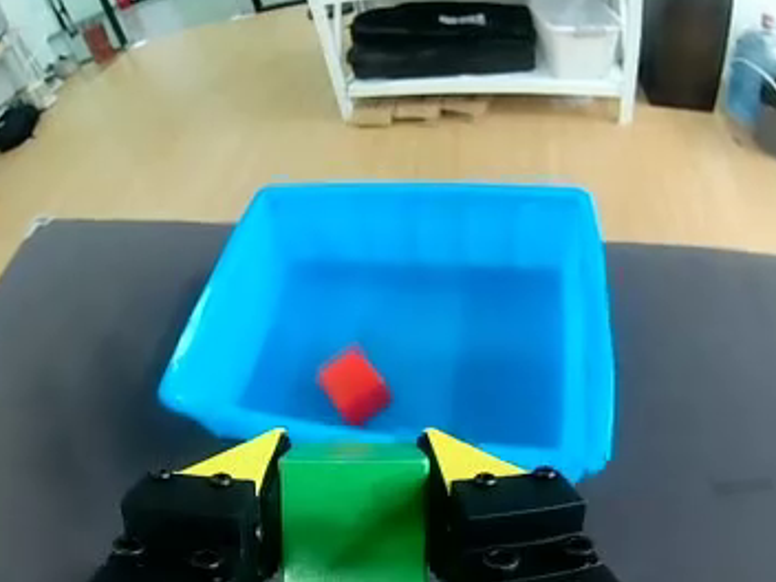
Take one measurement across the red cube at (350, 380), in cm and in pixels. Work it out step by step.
Actual size ≈ 4.2 cm
Edge pixels: (334, 357), (374, 415)
Apparent size = √((374 − 334)² + (415 − 357)²) = 70 px
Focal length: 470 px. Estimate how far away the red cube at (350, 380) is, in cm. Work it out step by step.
Depth = focal length × actual size / apparent size = 470 × 4.2 / 70 = 28.2 cm
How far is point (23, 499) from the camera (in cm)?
26.5
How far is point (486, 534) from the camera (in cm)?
6.9
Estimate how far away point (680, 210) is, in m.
1.198
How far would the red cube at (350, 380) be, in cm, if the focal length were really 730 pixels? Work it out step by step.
Depth = focal length × actual size / apparent size = 730 × 4.2 / 70 = 43.8 cm
